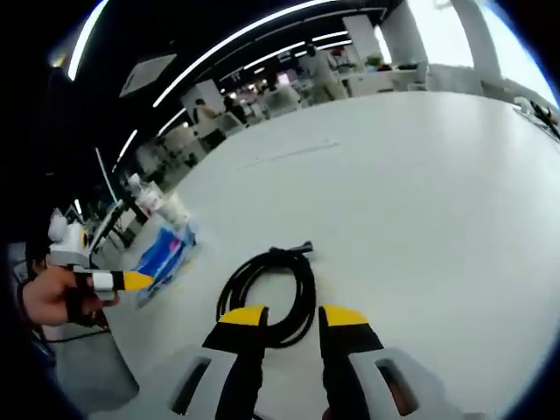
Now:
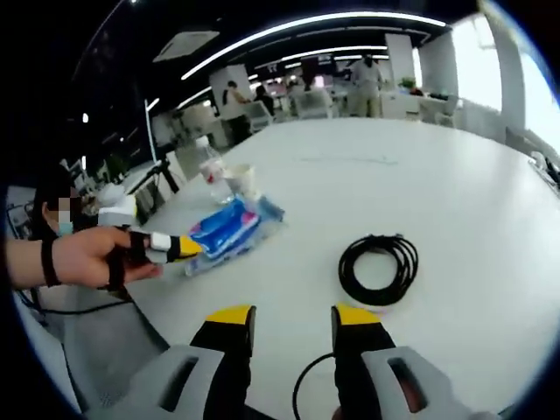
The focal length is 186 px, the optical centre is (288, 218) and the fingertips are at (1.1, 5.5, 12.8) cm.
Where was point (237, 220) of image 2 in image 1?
[166, 249]
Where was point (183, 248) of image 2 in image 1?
[127, 281]
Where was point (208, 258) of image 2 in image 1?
[146, 289]
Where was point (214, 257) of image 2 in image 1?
[149, 288]
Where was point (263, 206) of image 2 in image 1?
[187, 230]
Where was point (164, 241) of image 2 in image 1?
[105, 278]
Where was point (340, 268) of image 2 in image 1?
[224, 298]
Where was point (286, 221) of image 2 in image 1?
[203, 242]
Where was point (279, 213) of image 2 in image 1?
[192, 236]
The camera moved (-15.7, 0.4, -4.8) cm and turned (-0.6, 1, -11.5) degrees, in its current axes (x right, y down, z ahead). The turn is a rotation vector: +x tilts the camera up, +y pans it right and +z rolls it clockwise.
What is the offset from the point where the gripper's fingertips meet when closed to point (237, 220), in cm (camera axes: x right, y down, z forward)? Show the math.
Same point in image 1: (166, 249)
Lens distortion: too large to triangulate
Depth by eye ≈ 35.4 cm
Right of the camera ≈ -10.0 cm
Down from the camera ≈ 0.5 cm
From the fingertips = (right, down, depth) - fingertips = (-10.0, 0.5, 35.4) - (1.1, 5.5, 12.8) = (-11.1, -5.0, 22.6) cm
Would the fingertips close on that exact spot? no
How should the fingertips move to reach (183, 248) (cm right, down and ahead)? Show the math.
Same point in image 1: (127, 281)
Lens distortion: too large to triangulate
Depth by eye ≈ 25.2 cm
Right of the camera ≈ -16.4 cm
Down from the camera ≈ 4.7 cm
From the fingertips = (right, down, depth) - fingertips = (-16.4, 4.7, 25.2) - (1.1, 5.5, 12.8) = (-17.5, -0.8, 12.4) cm
Would the fingertips close on that exact spot? no
